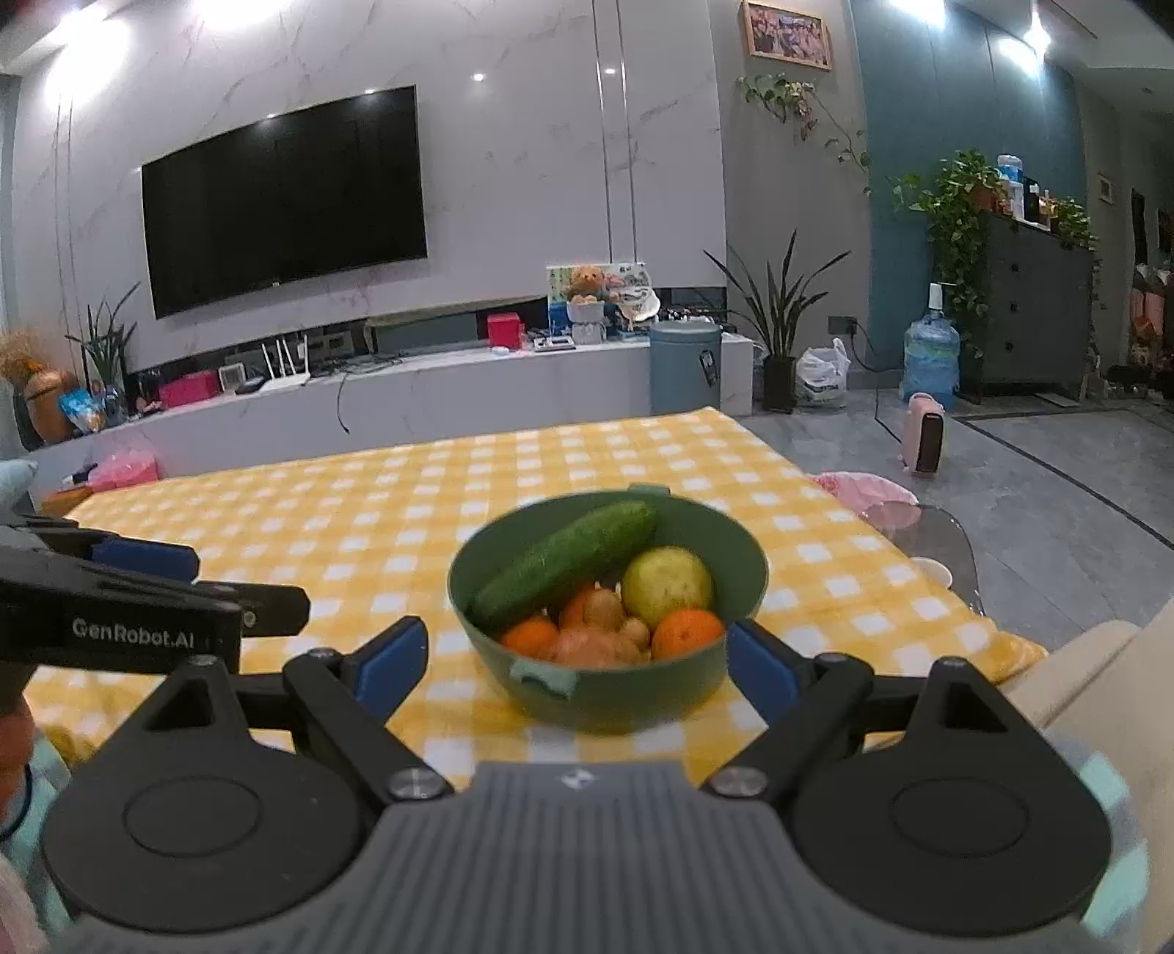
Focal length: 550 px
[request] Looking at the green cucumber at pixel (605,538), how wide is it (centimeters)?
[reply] about 3.9 centimeters
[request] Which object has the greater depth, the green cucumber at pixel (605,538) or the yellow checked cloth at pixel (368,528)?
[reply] the yellow checked cloth
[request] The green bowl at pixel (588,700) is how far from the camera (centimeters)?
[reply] about 26.1 centimeters
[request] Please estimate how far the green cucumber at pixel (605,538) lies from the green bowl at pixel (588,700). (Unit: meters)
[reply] about 0.132 meters
